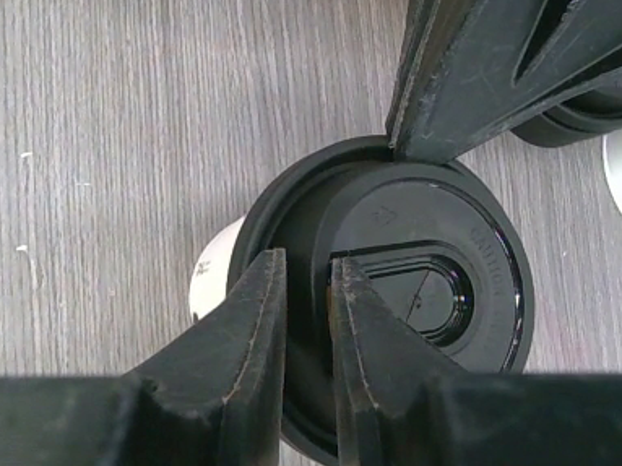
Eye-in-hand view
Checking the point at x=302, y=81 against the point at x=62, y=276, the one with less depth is the point at x=62, y=276.
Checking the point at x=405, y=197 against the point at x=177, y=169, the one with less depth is the point at x=405, y=197.
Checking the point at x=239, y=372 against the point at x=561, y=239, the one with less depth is the point at x=239, y=372.
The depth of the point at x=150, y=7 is 10.2 inches.
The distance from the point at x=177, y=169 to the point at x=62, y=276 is 2.4 inches.
